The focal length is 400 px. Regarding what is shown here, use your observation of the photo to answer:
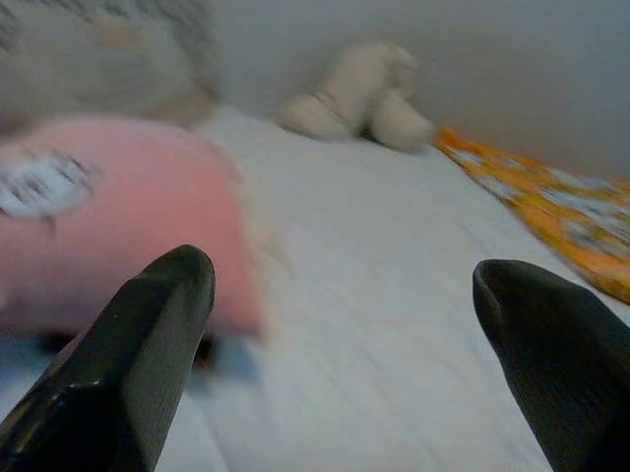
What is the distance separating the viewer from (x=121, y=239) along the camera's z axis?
0.998ft

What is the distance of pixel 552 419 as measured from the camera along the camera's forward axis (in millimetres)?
73

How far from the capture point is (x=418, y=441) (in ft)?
1.124

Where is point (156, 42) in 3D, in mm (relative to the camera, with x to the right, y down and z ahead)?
(-372, -455, 933)

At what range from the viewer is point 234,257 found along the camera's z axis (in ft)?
1.147

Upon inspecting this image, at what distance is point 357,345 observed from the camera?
42.2 cm

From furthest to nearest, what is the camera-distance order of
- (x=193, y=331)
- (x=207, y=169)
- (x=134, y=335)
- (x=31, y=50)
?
1. (x=31, y=50)
2. (x=207, y=169)
3. (x=193, y=331)
4. (x=134, y=335)

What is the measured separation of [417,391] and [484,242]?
435mm

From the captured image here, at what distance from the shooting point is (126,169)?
37.0 centimetres

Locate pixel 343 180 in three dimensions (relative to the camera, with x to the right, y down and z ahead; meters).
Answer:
(0.067, -0.123, 0.901)

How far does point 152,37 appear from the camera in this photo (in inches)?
35.89

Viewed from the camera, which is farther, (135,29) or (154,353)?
(135,29)

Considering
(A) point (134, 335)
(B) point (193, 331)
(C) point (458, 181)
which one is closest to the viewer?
(A) point (134, 335)

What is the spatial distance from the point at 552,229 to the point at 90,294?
2.777ft

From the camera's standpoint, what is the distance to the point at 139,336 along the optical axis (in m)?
0.064

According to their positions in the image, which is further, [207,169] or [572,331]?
[207,169]

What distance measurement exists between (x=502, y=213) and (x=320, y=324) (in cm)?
62.3

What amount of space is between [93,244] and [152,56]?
0.776 meters

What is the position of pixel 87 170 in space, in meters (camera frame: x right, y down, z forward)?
(-0.200, -0.057, 0.349)

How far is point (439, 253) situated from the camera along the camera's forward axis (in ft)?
2.150

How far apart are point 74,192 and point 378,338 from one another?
0.326 m

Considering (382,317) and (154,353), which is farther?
(382,317)

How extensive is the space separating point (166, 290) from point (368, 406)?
1.074 feet
